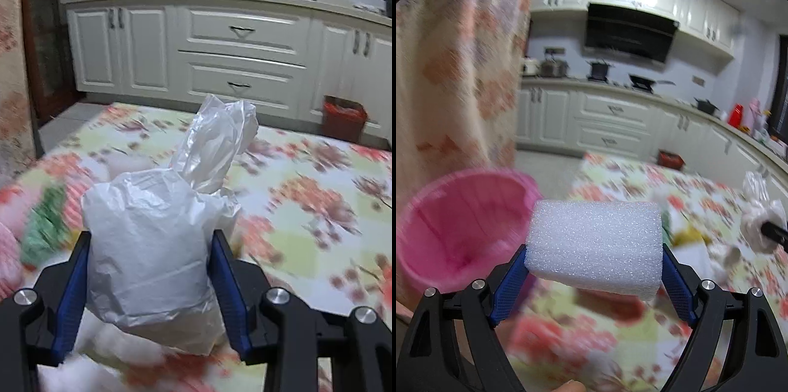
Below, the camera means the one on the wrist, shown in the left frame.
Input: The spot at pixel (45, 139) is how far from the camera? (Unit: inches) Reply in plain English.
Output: The spot at pixel (45, 139) appears at a camera distance of 64.9 in.
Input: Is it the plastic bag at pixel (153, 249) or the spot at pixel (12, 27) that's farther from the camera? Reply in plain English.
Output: Of the plastic bag at pixel (153, 249) and the spot at pixel (12, 27), the one farther from the camera is the spot at pixel (12, 27).
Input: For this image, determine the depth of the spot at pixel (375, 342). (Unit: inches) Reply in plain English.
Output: The distance from the camera to the spot at pixel (375, 342) comes out to 2.4 in.
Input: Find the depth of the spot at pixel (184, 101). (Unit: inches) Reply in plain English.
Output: The spot at pixel (184, 101) is at a depth of 70.6 in.
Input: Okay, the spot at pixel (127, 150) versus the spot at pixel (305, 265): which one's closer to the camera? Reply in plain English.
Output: Comparing how far the spot at pixel (127, 150) and the spot at pixel (305, 265) are from the camera, the nearer is the spot at pixel (305, 265).
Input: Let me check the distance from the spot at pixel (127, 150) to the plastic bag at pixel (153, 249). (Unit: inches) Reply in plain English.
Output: A straight line from the spot at pixel (127, 150) to the plastic bag at pixel (153, 249) would be 14.6 in long.
